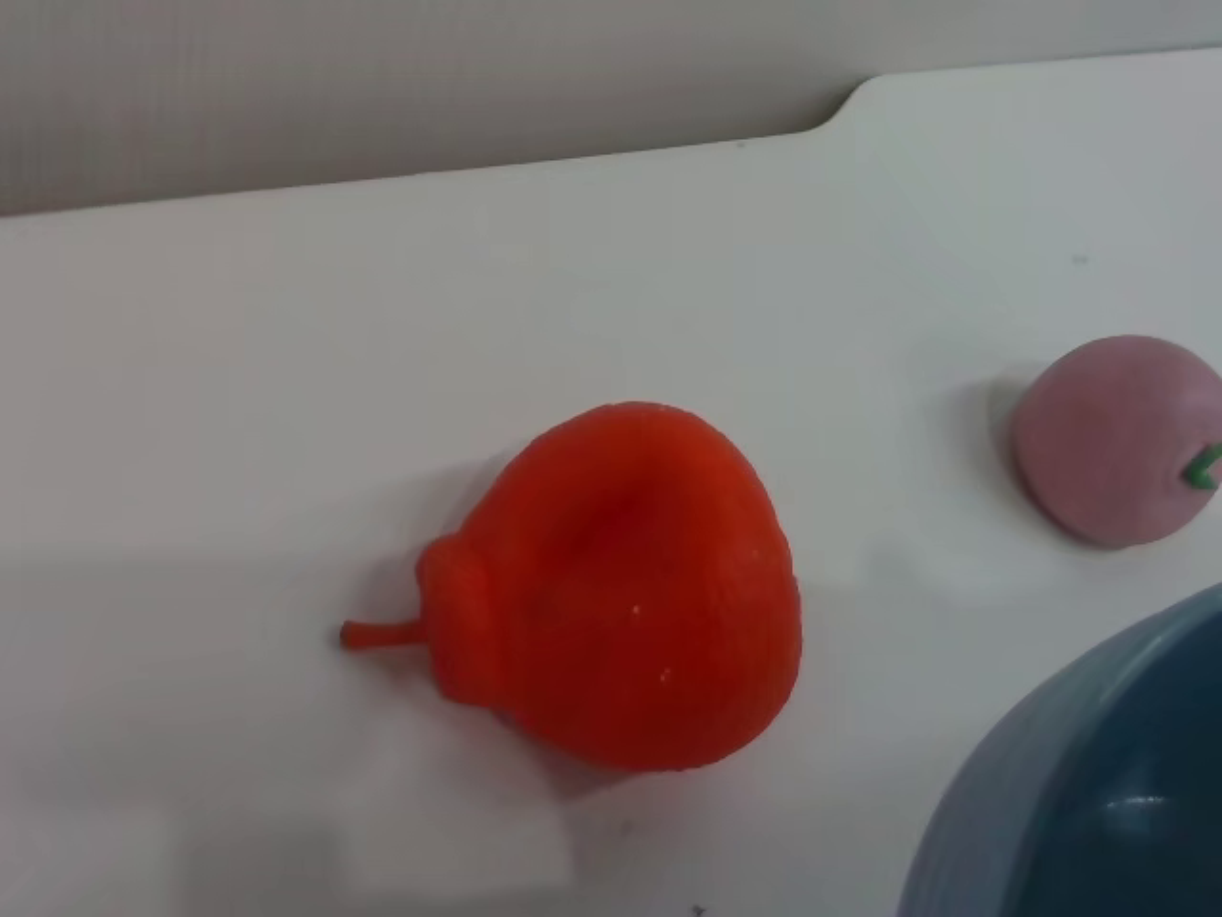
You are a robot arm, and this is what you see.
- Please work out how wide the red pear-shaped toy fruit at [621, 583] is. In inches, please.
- About 3.1 in
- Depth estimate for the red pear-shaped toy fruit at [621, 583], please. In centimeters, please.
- About 23.9 cm
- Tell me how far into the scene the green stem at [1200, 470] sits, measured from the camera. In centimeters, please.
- About 35.1 cm
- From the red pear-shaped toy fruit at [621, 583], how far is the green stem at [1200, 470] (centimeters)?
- About 20.9 cm
